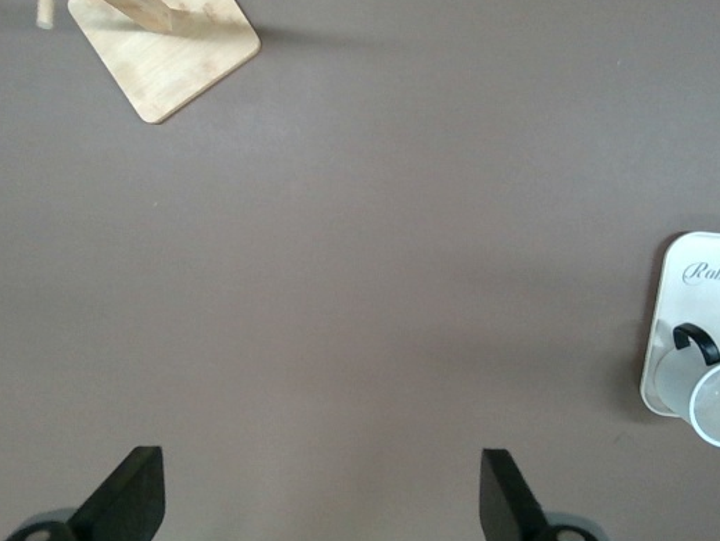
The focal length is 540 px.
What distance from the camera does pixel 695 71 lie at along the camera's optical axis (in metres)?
0.589

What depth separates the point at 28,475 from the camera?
686 millimetres

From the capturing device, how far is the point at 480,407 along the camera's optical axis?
65.4cm

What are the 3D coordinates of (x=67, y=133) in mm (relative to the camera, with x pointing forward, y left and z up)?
(618, 340, 159)

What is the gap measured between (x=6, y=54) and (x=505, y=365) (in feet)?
2.241

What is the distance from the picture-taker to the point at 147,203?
0.628m

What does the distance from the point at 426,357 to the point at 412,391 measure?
0.047 meters

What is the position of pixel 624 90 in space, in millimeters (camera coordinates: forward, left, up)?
(594, -293, 199)

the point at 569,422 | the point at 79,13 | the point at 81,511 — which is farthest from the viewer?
the point at 569,422

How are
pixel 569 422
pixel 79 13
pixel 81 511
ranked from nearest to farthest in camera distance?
pixel 81 511 < pixel 79 13 < pixel 569 422

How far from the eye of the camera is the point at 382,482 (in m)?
0.673

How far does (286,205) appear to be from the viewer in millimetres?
624

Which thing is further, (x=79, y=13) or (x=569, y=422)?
(x=569, y=422)

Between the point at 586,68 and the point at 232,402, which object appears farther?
the point at 232,402

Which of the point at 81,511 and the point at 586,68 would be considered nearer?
the point at 81,511

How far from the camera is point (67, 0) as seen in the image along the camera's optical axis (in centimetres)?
59.6

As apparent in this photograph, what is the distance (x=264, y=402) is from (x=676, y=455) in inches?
20.15

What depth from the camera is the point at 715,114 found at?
59.5 centimetres

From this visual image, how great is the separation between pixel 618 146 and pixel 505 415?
1.114 feet

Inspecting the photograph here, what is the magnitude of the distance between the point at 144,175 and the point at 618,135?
0.541 m

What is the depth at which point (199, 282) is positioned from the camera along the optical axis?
2.102 ft

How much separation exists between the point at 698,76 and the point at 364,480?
60.7 centimetres

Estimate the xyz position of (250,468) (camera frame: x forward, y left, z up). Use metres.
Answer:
(0.675, 0.139, -0.250)
